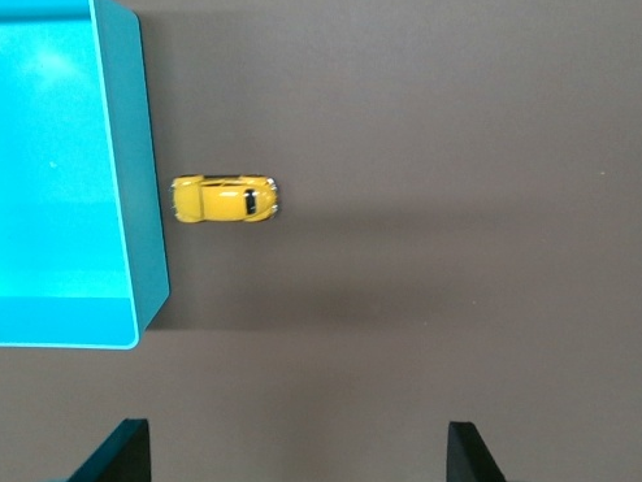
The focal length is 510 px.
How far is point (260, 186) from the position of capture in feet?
1.67

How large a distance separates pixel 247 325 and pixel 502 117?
1.140 ft

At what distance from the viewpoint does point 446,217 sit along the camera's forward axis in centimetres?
51.5

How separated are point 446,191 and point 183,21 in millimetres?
305

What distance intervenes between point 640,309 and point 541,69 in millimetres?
276

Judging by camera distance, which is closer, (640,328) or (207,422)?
(640,328)

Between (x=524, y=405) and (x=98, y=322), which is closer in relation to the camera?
(x=98, y=322)

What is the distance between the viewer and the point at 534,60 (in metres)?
0.46

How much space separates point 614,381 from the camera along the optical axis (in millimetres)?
551

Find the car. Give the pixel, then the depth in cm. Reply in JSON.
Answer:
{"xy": [222, 199], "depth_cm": 50.3}

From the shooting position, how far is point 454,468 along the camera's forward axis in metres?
0.14

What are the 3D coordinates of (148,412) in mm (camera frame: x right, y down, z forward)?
(-210, 210, 618)

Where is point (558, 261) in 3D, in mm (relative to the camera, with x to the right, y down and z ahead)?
(247, 22, 518)

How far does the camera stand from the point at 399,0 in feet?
1.51

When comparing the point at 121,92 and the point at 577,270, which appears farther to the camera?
the point at 577,270

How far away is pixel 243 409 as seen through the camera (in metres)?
0.60

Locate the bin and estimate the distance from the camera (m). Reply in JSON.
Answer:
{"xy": [147, 194], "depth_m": 0.501}

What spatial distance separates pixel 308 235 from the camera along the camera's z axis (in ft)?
1.75

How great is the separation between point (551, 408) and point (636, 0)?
1.404ft
